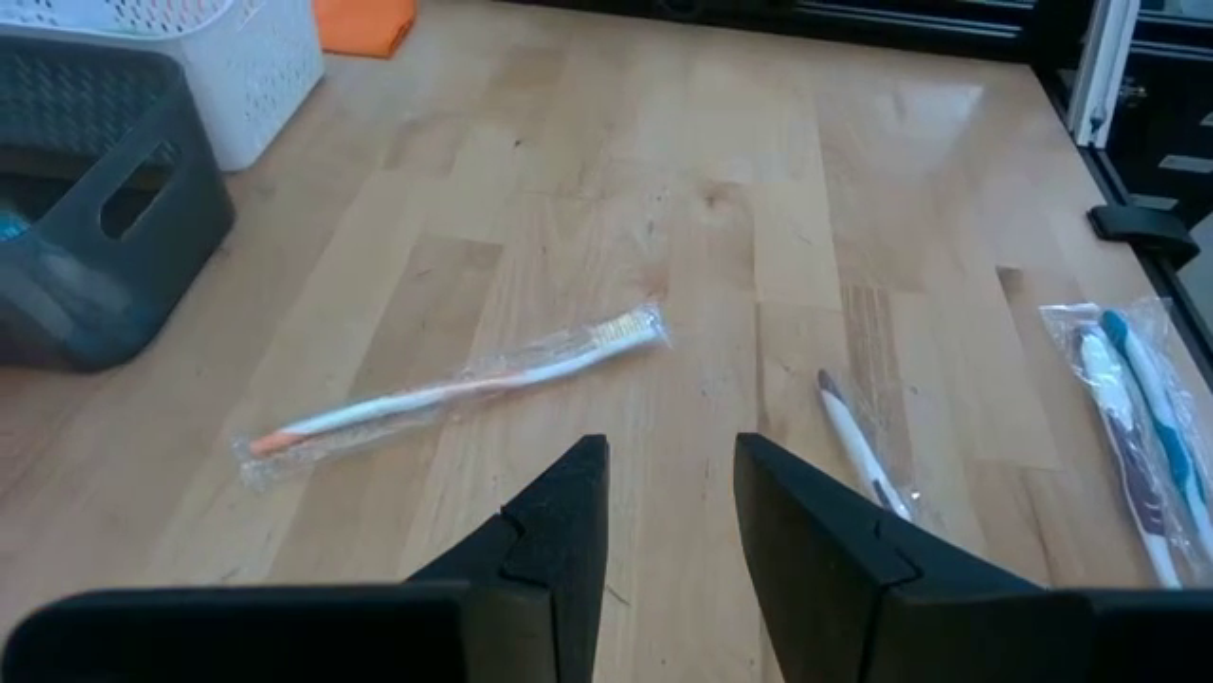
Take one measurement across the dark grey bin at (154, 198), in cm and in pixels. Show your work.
True size ≈ 15.2 cm
Opposite edges: (117, 50), (117, 363)
Size in the image = 363 - 50 = 313 px
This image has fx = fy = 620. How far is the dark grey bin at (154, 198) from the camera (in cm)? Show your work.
Depth = focal length · true size / size in the image = 620 · 15.2 / 313 = 30.1 cm
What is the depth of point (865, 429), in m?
0.282
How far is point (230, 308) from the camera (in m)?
0.302
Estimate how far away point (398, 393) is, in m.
0.280
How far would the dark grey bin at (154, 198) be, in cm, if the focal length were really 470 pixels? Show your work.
Depth = focal length · true size / size in the image = 470 · 15.2 / 313 = 22.8 cm
